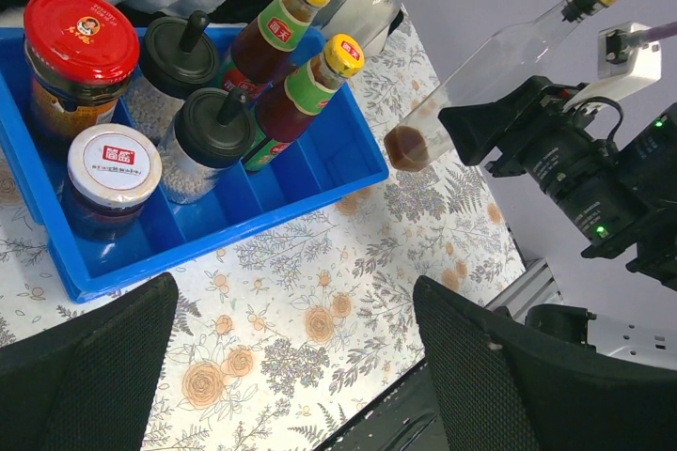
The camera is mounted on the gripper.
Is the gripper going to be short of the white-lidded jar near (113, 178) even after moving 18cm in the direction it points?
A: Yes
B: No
B
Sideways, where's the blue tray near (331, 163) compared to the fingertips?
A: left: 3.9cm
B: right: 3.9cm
B
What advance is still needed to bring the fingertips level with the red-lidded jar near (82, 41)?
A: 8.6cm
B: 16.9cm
B
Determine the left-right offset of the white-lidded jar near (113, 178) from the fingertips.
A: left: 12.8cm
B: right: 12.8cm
A
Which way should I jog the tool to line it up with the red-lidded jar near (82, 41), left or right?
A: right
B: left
B
